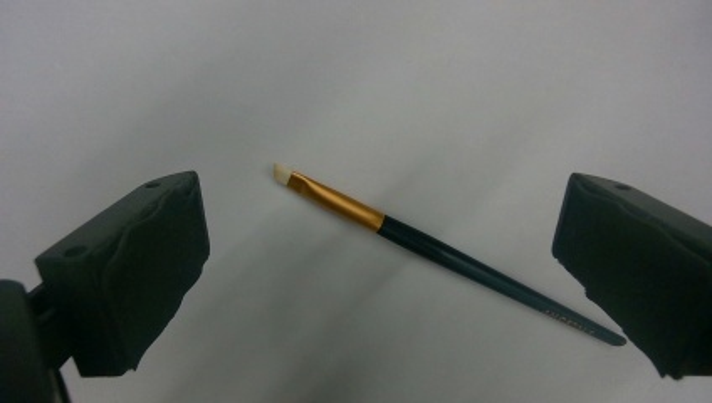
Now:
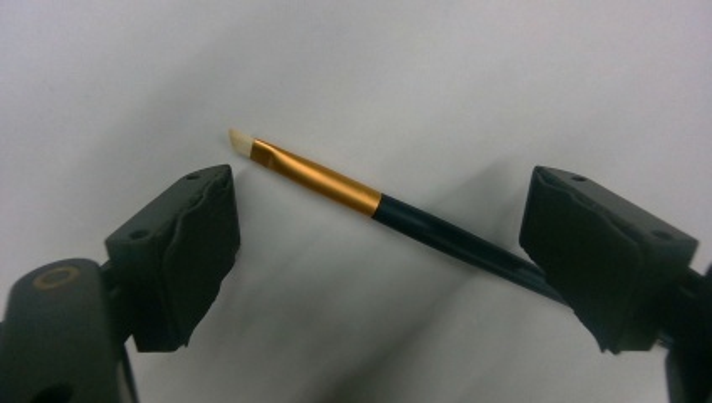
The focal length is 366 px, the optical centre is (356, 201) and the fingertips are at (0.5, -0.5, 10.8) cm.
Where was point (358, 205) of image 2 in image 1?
[365, 222]
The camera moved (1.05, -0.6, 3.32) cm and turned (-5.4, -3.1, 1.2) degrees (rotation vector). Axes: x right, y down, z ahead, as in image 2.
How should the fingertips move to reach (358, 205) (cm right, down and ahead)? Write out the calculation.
Same point in image 1: (365, 222)
Lens distortion: small
With the camera's turn undone = (365, 222) rotated by (5.4, 3.1, -1.2) degrees = (385, 187)
Parallax in x = 385 - 358 = 27 px
Pixels from centre = 385 - 356 = 29 px
Depth = (focal length · move right - pixels from centre · move ahead) / parallax = (366 · 1.05 - 29 · 3.32) / 27 = (384.3 - 96.28) / 27 = 288.02 / 27 = 10.7 cm
Right of the camera = (x - centre x) · depth / focal length = (358 - 356) · 10.7 / 366 = 0.1 cm
Down from the camera = (y - centre y) · depth / focal length = (205 - 201) · 10.7 / 366 = 0.1 cm
From the fingertips = (right, down, depth) - fingertips = (0.1, 0.1, 10.7) - (0.5, -0.5, 10.8) = (-0.4, 0.6, -0.1) cm
Between the fingers? yes
